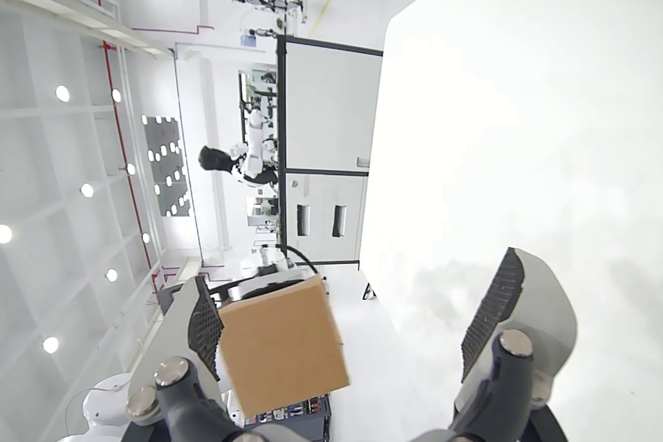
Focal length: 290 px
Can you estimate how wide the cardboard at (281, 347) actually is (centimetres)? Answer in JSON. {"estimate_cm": 8.2}
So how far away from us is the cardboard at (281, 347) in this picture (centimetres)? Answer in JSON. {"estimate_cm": 21.1}
